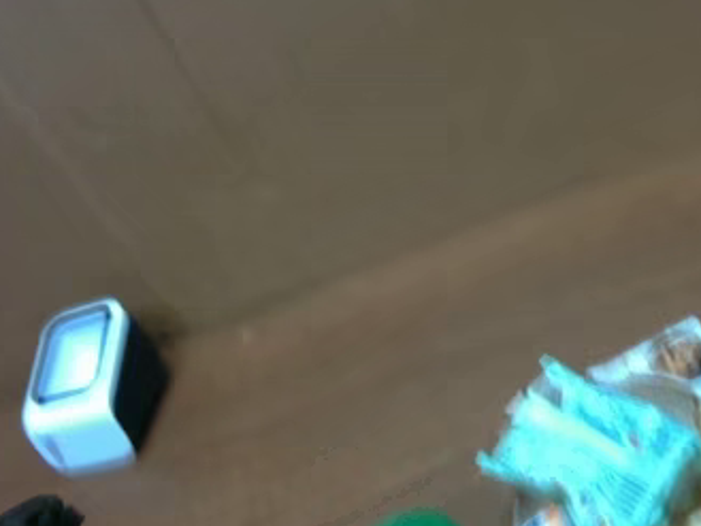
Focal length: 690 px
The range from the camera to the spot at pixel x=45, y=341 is 650 millimetres.
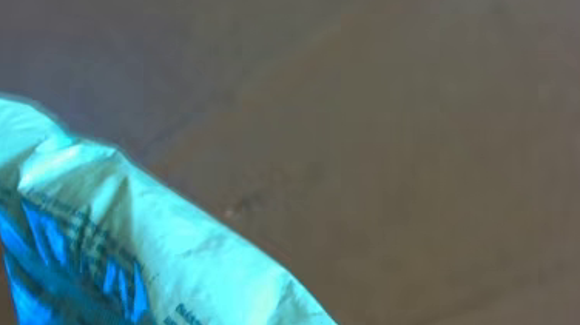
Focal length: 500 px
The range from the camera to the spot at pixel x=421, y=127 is 191 millimetres.
